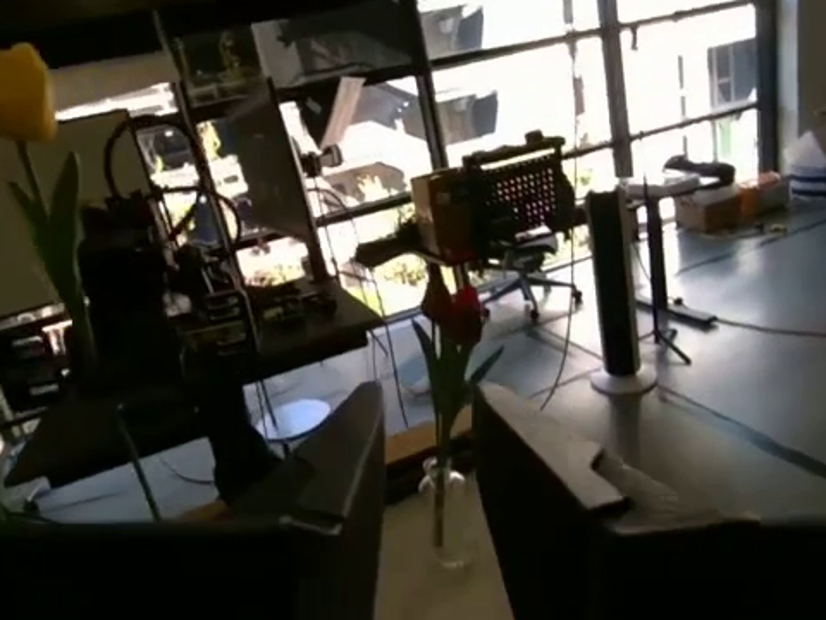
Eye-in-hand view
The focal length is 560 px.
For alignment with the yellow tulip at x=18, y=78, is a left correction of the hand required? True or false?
True

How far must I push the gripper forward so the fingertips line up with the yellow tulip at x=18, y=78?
0.223 metres

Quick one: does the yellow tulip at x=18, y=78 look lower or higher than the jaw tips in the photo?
Higher

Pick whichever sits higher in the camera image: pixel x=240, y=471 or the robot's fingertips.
The robot's fingertips

